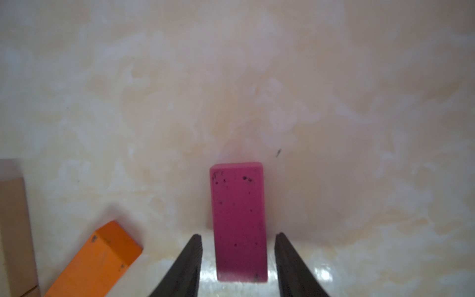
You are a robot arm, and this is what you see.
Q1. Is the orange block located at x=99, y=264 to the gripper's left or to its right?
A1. For the orange block located at x=99, y=264, it's left.

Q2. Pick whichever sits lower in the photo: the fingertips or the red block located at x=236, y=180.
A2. In the photo, the fingertips appear lower than the red block located at x=236, y=180.

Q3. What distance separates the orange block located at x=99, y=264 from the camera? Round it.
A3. The orange block located at x=99, y=264 sits about 4 inches away.

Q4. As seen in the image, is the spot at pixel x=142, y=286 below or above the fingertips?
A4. The spot at pixel x=142, y=286 appears below the fingertips in the image.

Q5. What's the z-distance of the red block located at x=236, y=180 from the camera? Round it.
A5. 3 inches or so.

